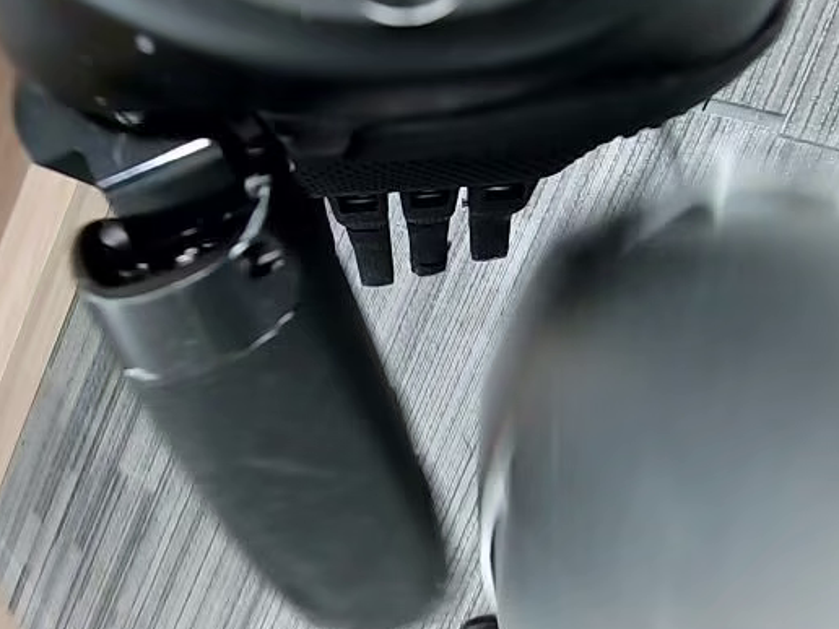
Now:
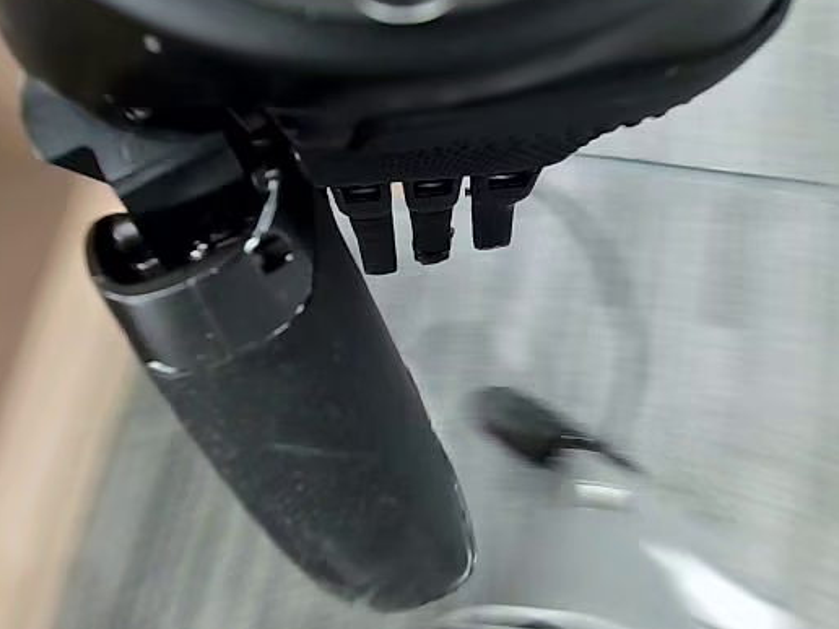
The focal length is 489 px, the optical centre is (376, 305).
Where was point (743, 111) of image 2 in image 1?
hidden
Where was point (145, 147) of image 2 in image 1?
on the gripper
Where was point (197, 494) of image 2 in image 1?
hidden
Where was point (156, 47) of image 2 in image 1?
on the gripper
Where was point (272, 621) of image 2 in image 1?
hidden
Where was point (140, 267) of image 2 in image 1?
on the gripper
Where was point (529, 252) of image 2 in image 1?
hidden
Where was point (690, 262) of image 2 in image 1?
[629, 188]
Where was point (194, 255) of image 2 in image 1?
on the gripper
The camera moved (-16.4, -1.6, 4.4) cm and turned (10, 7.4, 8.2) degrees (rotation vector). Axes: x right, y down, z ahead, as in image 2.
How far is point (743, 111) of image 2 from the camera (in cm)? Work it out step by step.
Same point in image 1: hidden, so can't triangulate
Depth by eye ≈ 58.5 cm
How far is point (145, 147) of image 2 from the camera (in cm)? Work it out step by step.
Same point in image 1: it moves with the camera, so can't triangulate
Depth by eye ≈ 6.1 cm
